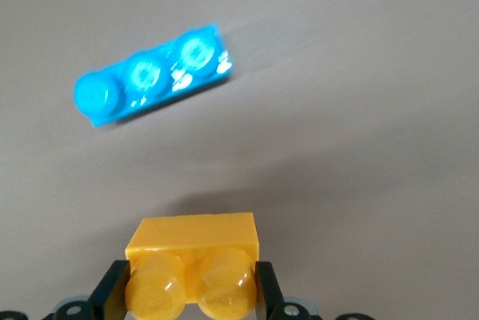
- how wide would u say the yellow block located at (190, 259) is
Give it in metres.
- 0.053 metres
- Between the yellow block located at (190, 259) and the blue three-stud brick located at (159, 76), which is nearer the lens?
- the yellow block
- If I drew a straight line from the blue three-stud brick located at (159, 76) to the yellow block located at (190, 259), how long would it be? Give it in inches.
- 4.1 inches
